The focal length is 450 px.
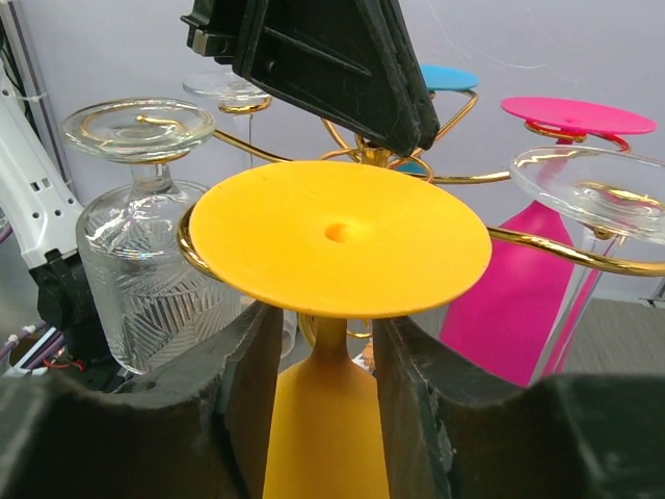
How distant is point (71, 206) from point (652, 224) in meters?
0.464

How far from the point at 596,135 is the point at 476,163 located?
45.5cm

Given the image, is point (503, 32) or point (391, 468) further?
point (503, 32)

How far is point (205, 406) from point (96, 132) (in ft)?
0.484

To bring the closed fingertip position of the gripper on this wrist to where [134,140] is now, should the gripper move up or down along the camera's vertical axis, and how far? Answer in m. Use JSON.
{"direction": "up", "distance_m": 0.058}

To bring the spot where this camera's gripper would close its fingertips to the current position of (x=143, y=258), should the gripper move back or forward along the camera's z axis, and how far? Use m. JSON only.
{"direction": "forward", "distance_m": 0.030}

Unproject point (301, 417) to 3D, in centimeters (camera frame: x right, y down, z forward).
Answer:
(-0.9, 5.0, 13.3)

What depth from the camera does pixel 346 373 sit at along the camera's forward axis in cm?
13.7

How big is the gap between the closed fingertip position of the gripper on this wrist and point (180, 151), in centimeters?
7.9

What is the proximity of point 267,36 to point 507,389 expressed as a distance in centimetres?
17.1

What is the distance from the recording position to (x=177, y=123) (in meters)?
0.182

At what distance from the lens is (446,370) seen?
8.2cm

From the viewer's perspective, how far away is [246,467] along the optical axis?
0.297ft

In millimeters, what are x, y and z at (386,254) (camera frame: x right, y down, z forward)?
(13, 1, 107)

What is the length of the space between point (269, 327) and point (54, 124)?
0.788m

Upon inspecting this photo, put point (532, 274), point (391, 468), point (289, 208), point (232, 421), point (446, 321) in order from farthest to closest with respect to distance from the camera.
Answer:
point (446, 321) → point (532, 274) → point (289, 208) → point (391, 468) → point (232, 421)

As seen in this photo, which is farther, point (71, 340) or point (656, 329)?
point (656, 329)

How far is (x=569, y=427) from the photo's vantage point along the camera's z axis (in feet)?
0.107

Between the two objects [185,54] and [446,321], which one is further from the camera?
[185,54]

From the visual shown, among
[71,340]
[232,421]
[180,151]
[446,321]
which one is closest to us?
[232,421]

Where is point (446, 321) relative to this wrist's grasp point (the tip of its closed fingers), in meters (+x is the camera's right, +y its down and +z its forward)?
(0.081, 0.032, 0.157)

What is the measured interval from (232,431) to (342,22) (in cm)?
16.1

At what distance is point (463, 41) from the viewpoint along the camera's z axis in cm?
57.3

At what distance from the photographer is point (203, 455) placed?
6.2 cm

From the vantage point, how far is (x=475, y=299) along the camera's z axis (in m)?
0.273

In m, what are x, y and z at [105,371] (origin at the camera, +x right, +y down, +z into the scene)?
(-0.248, 0.133, 0.488)

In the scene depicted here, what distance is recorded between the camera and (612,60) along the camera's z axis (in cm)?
55.6
